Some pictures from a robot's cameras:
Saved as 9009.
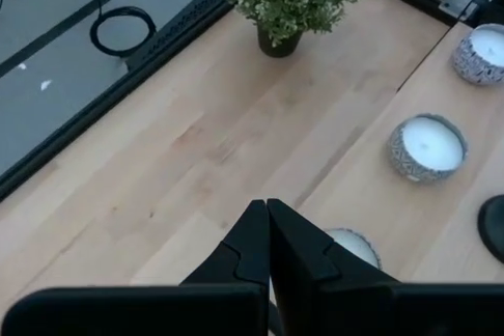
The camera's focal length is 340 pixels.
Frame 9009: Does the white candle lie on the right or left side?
right

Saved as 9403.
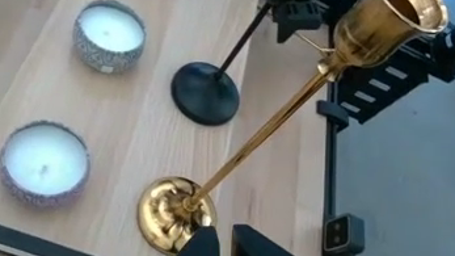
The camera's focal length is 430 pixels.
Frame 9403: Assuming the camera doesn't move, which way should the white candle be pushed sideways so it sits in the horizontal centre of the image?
right

